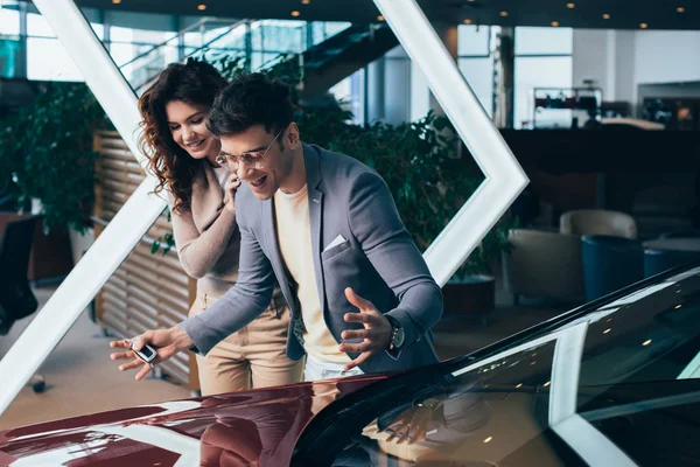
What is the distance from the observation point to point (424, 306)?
5.26 ft

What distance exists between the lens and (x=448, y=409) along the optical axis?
48.2 inches

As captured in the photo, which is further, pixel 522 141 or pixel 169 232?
pixel 522 141

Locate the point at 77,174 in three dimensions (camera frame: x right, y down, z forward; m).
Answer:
(-2.04, -0.44, 6.10)

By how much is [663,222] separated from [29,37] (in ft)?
24.0

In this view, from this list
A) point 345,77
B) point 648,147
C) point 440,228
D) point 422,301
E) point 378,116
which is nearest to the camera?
point 422,301

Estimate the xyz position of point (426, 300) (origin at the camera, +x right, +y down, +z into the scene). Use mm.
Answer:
(152, 133, 1615)

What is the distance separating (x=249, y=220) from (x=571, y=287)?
5041 mm

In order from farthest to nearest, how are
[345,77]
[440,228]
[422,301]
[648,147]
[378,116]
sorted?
[648,147] → [345,77] → [378,116] → [440,228] → [422,301]

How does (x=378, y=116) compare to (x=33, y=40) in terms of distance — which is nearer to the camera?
(x=378, y=116)

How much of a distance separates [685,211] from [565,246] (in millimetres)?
4470

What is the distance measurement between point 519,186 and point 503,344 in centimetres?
133

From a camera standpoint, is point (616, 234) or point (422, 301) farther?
point (616, 234)

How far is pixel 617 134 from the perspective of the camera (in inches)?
392

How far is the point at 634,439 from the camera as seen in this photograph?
3.40 feet

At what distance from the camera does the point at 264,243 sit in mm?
1845

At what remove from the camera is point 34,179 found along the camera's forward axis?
6.44 meters

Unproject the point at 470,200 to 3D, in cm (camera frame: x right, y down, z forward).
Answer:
(41, -11, 274)

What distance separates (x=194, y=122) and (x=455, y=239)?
41.1 inches

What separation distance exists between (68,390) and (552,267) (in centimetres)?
376

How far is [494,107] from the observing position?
34.7 feet

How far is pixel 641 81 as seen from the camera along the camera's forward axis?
1538 centimetres

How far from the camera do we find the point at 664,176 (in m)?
10.1
